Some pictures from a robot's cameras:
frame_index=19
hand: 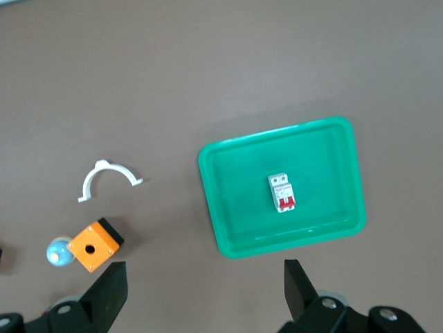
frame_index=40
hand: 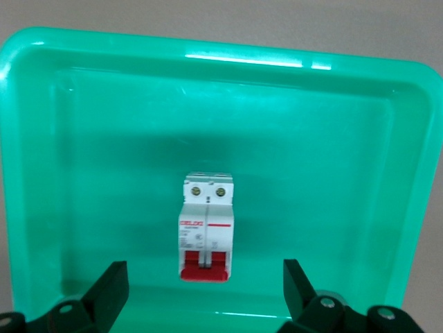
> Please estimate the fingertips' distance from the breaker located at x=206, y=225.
2.5 centimetres
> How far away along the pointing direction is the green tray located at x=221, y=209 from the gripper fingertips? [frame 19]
43.9 centimetres
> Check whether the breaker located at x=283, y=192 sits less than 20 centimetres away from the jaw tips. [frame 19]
no
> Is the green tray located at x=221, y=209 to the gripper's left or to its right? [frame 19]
right
